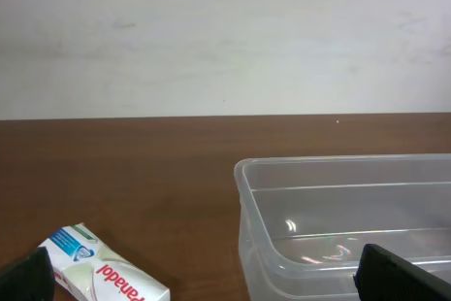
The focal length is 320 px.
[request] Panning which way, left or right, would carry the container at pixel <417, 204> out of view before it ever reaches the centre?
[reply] left
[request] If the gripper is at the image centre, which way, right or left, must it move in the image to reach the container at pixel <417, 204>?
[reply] right
